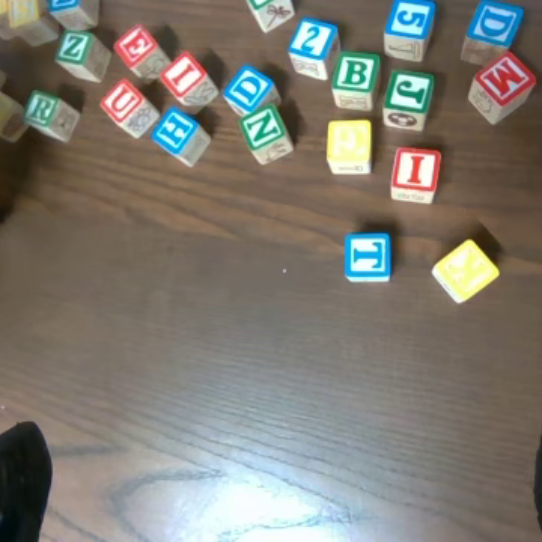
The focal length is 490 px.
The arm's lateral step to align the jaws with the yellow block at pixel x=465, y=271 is 12.1 cm to the right.
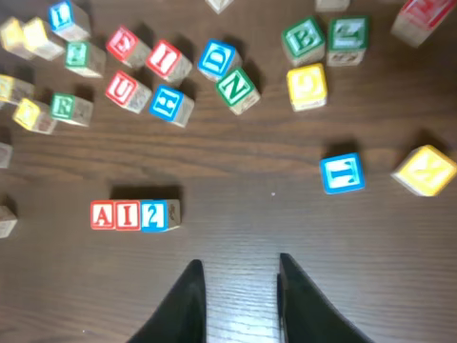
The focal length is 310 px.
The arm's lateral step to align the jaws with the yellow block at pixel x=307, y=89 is 6.5 cm to the right.
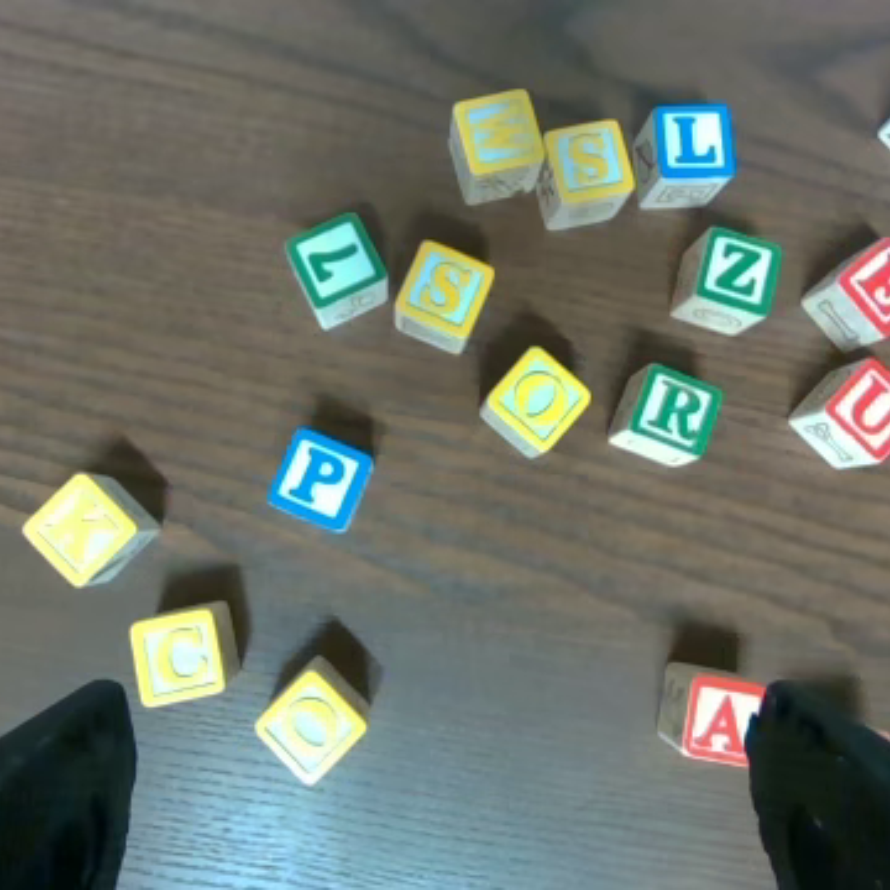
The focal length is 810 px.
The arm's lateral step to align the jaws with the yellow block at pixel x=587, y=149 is 5.9 cm to the right.
